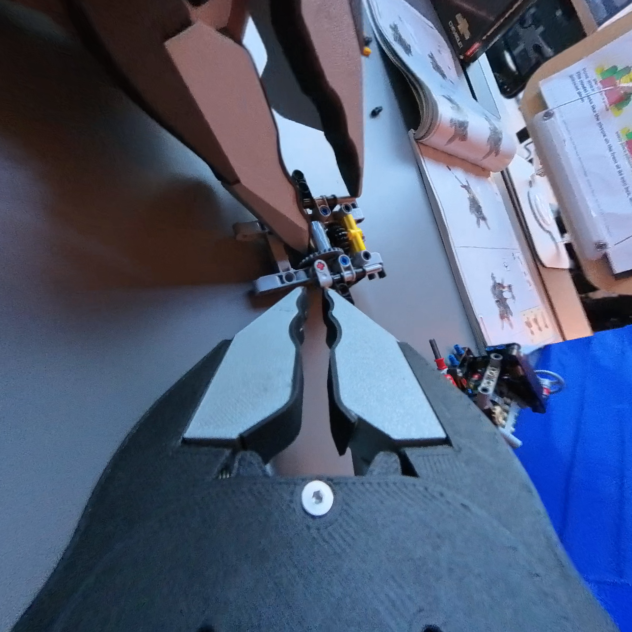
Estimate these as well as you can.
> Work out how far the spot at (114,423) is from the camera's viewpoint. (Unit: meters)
About 0.102 m from the camera.
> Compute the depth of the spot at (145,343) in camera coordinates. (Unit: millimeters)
About 114 mm from the camera.
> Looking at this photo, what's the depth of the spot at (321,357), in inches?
That's 6.3 in.
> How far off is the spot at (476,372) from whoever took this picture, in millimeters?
About 228 mm.
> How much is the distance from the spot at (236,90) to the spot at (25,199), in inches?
Looks like 3.7 in.
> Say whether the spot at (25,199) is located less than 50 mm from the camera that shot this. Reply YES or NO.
NO.
